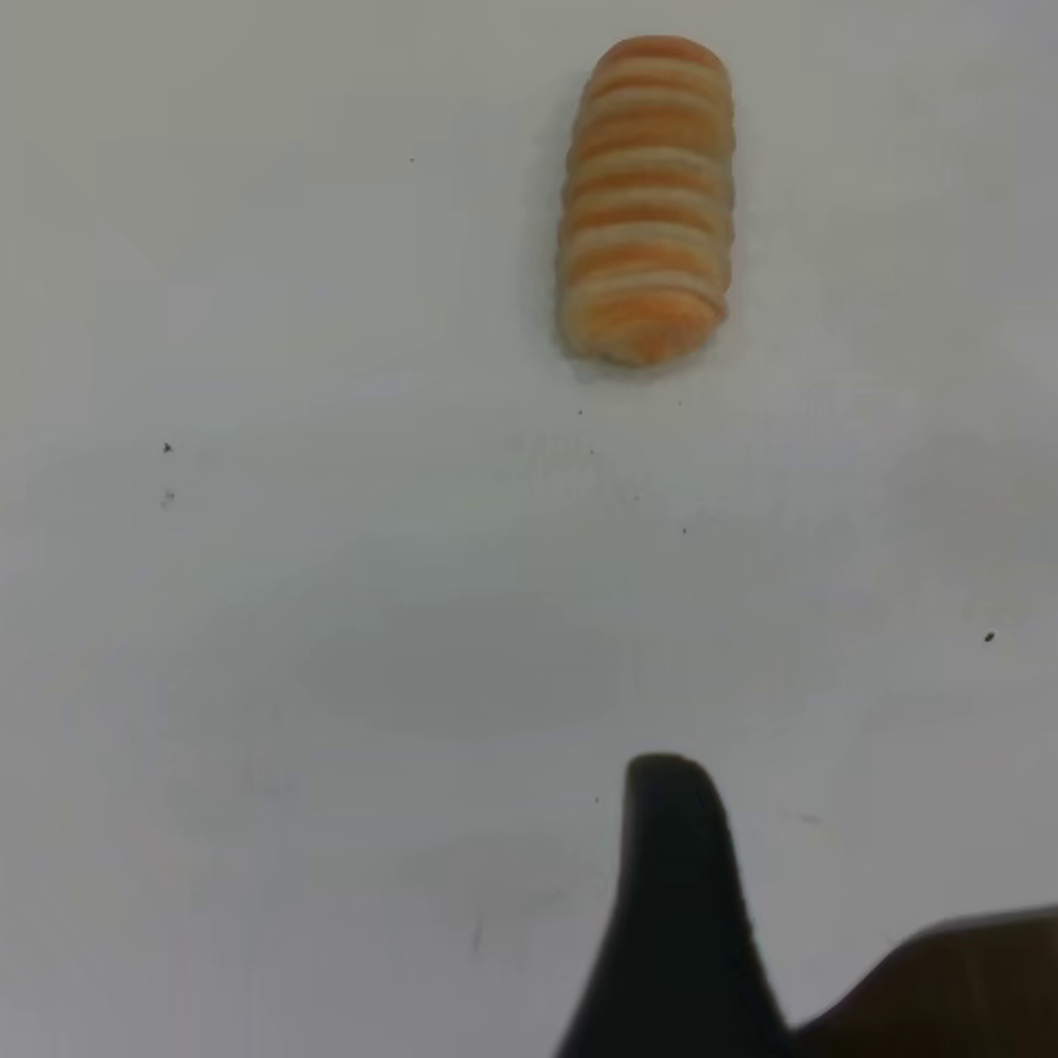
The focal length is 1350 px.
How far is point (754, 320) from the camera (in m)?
0.527
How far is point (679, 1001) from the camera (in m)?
0.088
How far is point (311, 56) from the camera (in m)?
0.597
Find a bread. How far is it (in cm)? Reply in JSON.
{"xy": [644, 197], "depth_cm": 50.5}
